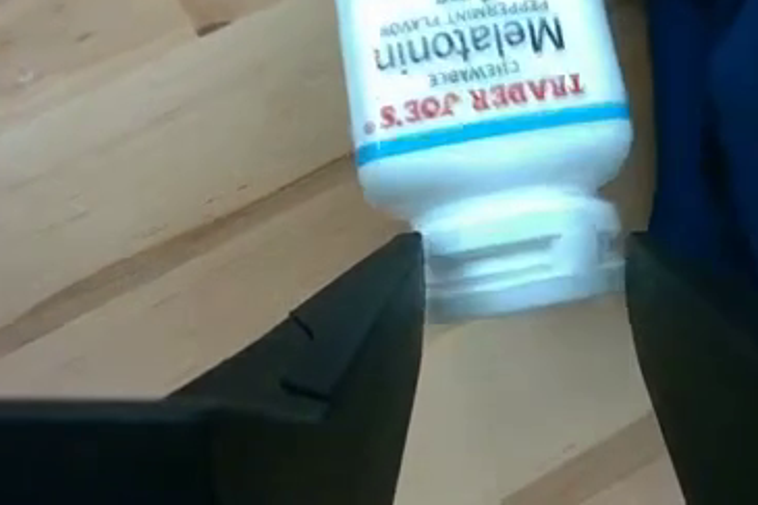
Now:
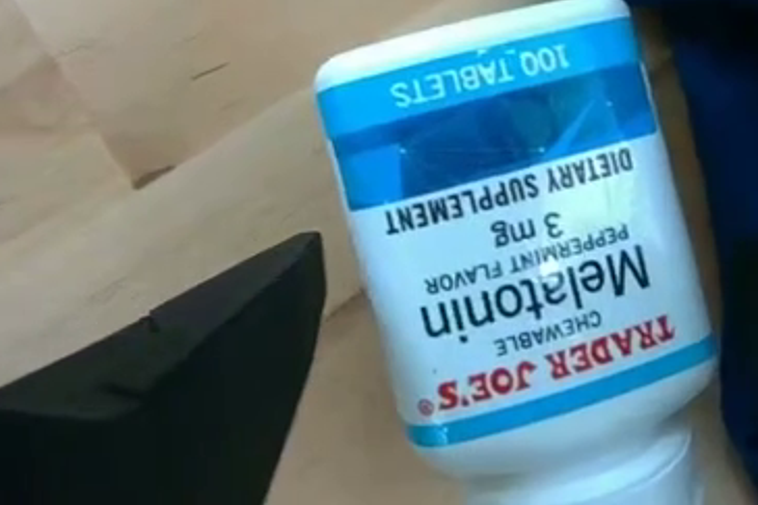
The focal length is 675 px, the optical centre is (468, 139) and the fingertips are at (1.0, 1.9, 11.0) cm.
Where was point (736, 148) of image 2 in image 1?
[680, 64]
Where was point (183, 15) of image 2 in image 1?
out of view
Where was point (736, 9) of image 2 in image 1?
out of view
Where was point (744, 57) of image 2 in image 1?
out of view
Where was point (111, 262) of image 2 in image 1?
[172, 93]
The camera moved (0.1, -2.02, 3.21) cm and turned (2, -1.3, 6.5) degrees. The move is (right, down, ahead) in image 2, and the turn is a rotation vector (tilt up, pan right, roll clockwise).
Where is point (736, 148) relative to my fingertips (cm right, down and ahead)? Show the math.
In image 1: (680, 64)
Lens distortion: small
Corrected for the turn = (680, 64) rotated by (-2, 1.3, -6.5) degrees = (687, 63)
Disparity in y = 63 − 148 = -85 px
Pixels from centre = 63 − 139 = -76 px
Depth = (focal length × move down − pixels from centre × move ahead) / disparity = (675 × (-2.02) − (-76) × 3.21) / (-85) = (-1363.5 − (-243.96)) / (-85) = -1119.54 / (-85) = 13.2 cm
Right of the camera = (x − centre x) × depth / focal length = (736 − 468) × 13.2 / 675 = 5.2 cm
Down from the camera = (y − centre y) × depth / focal length = (148 − 139) × 13.2 / 675 = 0.2 cm
Offset = (right, down, depth) − fingertips = (5.2, 0.2, 13.2) − (1.0, 1.9, 11.0) = (4.2, -1.7, 2.2) cm
Is that point where the fingertips would close? no
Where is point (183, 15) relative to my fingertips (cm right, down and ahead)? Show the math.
In image 1: out of view, so can't triangulate
Depth ≈ 12.5 cm
Right of the camera = (x − centre x) × depth / focal length = (183 − 468) × 12.5 / 675 = -5.3 cm
Down from the camera = (y − centre y) × depth / focal length = (15 − 139) × 12.5 / 675 = -2.3 cm
Offset = (right, down, depth) − fingertips = (-5.3, -2.3, 12.5) − (1.0, 1.9, 11.0) = (-6.3, -4.2, 1.5) cm
Is that point where the fingertips would close? no
